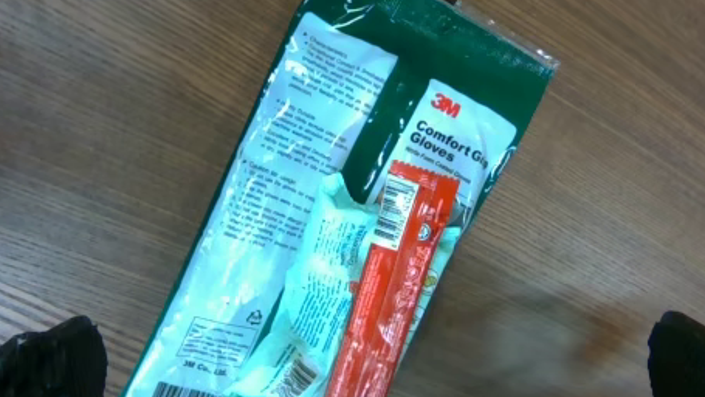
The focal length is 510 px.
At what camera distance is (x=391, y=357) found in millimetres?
237

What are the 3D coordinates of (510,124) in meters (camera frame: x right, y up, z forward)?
(0.087, 0.040, 0.269)

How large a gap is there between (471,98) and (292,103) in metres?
0.093

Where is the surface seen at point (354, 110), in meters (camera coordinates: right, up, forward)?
(0.001, 0.044, 0.249)

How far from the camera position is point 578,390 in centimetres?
32.8

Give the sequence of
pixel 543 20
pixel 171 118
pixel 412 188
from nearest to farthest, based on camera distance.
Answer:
1. pixel 412 188
2. pixel 171 118
3. pixel 543 20

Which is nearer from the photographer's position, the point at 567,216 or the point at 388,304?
the point at 388,304

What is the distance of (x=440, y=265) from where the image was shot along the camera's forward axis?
26.3 cm

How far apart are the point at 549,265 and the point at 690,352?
0.795 feet

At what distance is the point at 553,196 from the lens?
0.298 m

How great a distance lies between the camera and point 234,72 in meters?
0.251

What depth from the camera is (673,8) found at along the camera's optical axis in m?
0.290

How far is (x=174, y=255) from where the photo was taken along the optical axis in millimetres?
264

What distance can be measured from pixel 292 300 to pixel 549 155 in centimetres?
16.9

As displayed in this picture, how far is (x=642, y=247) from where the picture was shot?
1.041 ft

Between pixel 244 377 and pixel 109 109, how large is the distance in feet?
0.470

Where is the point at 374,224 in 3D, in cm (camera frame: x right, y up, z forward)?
(1.0, -1.2, 23.4)

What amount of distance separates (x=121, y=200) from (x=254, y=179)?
67mm

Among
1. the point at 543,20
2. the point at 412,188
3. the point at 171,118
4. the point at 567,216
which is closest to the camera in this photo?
the point at 412,188

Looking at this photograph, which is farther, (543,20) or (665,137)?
(665,137)

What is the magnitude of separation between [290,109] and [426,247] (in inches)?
3.63

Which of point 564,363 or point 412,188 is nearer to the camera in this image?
point 412,188

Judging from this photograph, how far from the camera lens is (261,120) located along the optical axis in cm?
24.3
